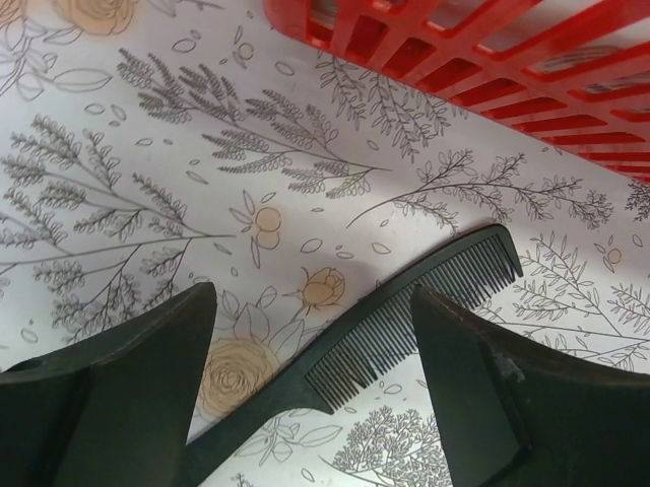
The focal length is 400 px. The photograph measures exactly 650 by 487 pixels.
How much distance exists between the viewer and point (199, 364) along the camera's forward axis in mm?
132

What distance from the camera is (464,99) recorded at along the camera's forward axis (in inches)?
5.79

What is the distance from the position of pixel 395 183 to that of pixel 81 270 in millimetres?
135

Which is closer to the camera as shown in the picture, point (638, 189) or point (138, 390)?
point (138, 390)

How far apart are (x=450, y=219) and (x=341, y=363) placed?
8.1 centimetres

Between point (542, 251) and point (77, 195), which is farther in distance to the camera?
point (542, 251)

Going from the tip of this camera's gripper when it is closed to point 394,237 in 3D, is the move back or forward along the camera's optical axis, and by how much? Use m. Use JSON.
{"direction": "forward", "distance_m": 0.026}

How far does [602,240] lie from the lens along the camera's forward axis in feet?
0.628

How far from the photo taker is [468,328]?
0.326ft

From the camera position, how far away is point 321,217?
17.0cm

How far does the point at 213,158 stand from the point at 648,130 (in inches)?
5.65

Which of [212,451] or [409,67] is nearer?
[409,67]

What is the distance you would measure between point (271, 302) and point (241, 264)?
0.070 feet

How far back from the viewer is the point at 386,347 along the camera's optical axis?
182mm

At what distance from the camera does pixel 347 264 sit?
174mm

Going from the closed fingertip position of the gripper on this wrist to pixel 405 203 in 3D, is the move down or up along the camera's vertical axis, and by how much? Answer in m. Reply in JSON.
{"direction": "up", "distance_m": 0.037}

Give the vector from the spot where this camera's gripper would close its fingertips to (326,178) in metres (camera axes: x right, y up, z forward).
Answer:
(0.005, 0.047, 0.019)

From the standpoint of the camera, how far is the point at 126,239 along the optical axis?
160 millimetres

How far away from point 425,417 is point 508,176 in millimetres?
120

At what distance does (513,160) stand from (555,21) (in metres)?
0.108

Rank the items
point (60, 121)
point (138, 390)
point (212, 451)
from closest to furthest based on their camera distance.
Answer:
point (138, 390) < point (60, 121) < point (212, 451)

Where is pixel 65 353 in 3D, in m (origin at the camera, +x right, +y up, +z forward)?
(-0.053, -0.022, 0.083)

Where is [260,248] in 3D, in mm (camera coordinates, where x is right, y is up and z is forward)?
(-24, 0, 168)

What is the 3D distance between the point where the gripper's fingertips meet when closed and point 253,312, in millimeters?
35

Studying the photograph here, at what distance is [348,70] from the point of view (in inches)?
6.43

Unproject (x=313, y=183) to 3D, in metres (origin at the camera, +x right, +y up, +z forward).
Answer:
(-0.002, 0.027, 0.167)

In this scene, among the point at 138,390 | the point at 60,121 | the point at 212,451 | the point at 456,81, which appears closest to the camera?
the point at 138,390
